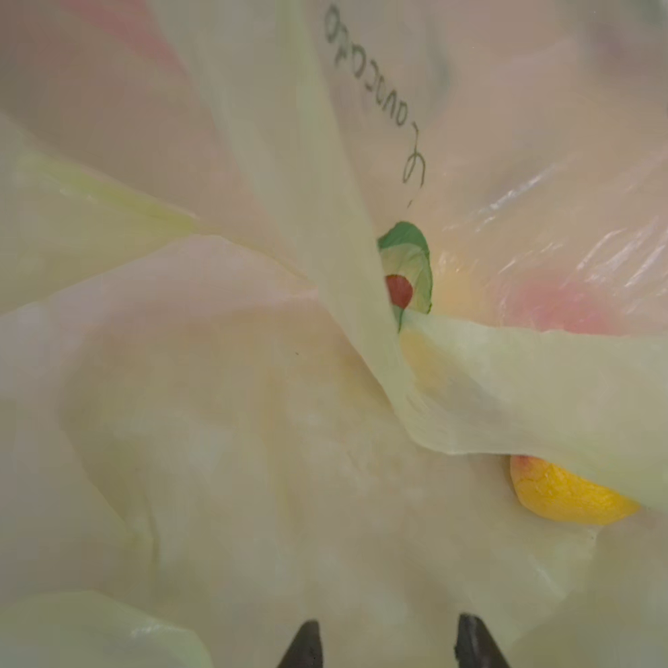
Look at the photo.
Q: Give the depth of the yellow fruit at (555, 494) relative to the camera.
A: 207 mm
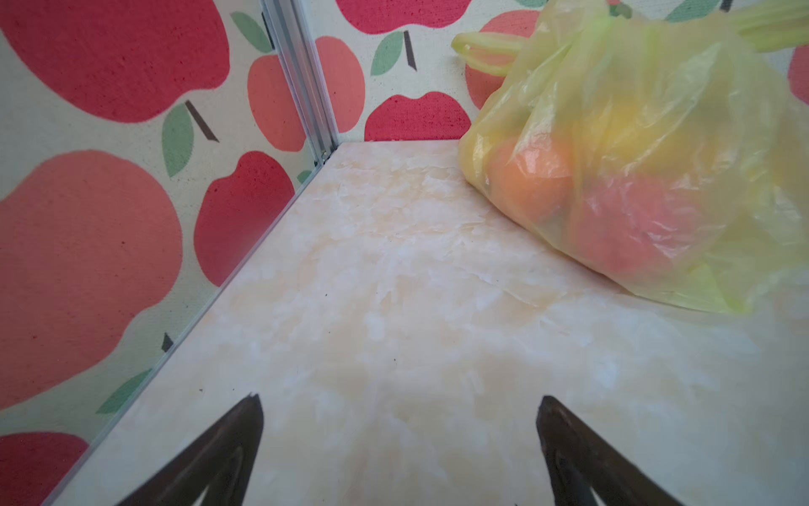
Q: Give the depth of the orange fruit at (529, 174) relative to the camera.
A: 216 mm
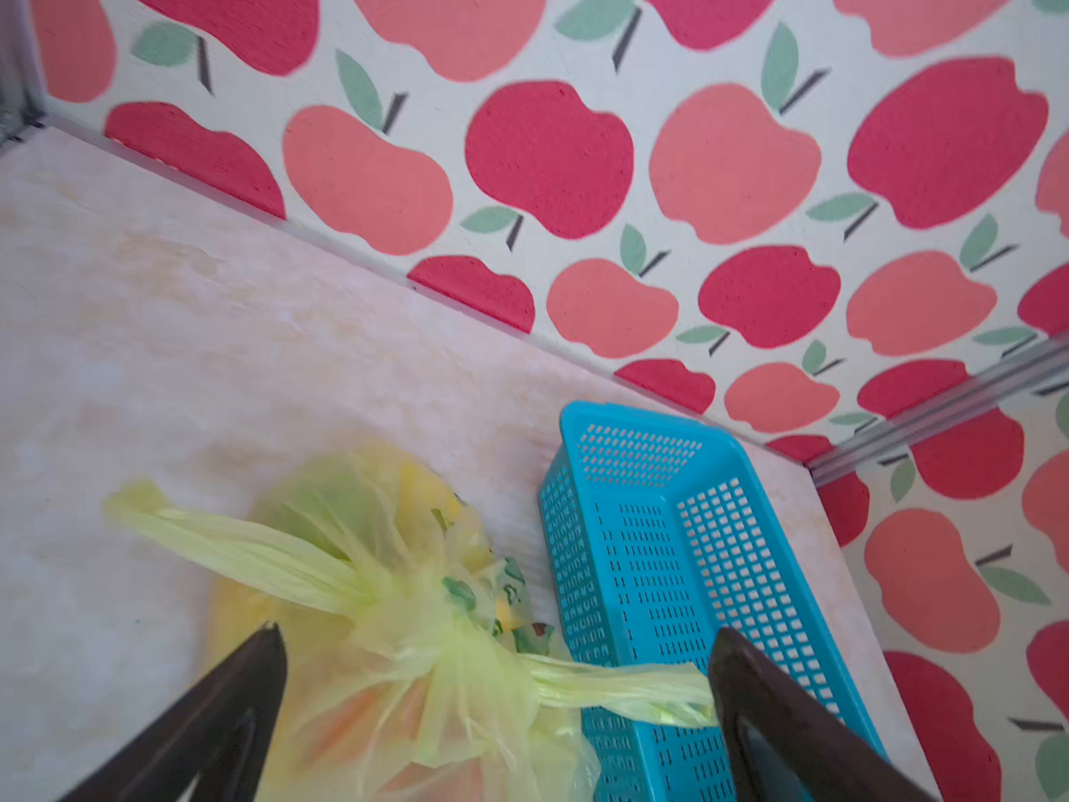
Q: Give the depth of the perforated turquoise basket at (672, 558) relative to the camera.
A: 518 mm
